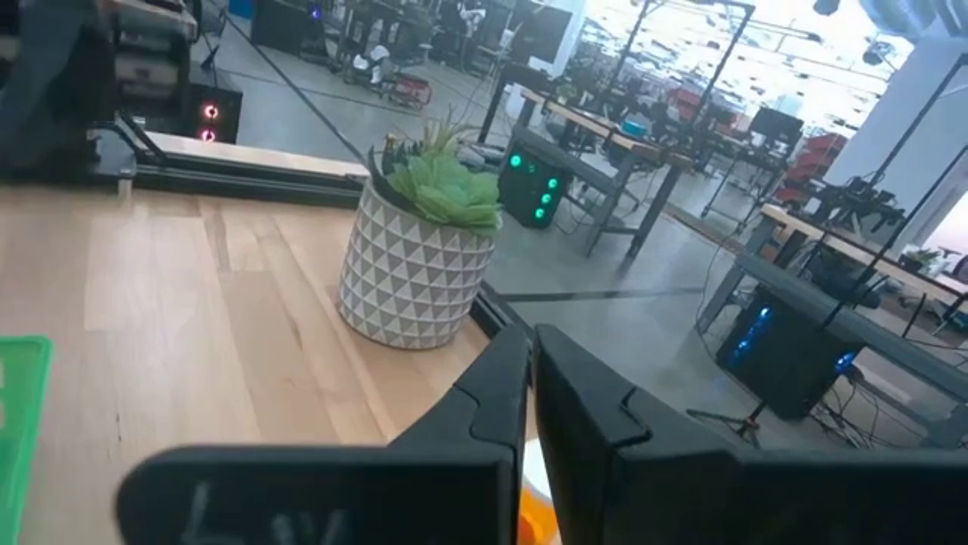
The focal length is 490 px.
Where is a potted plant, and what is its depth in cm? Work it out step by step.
Pixel: (428, 214)
Opposite edges: (357, 216), (493, 247)
Apparent span = √((493 − 357)² + (247 − 216)²) = 139 px
Real span ≈ 12.2 cm
Distance from the camera = focal length × real span / apparent span = 490 × 12.2 / 139 = 43.0 cm
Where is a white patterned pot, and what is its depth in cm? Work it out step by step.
Pixel: (415, 264)
Opposite edges: (348, 251), (469, 305)
Apparent span = √((469 − 348)² + (305 − 251)²) = 133 px
Real span ≈ 12.1 cm
Distance from the camera = focal length × real span / apparent span = 490 × 12.1 / 133 = 44.6 cm
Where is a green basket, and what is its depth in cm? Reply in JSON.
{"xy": [24, 350], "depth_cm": 25.0}
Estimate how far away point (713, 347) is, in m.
3.048
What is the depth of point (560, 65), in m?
3.823
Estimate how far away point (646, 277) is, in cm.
374.5
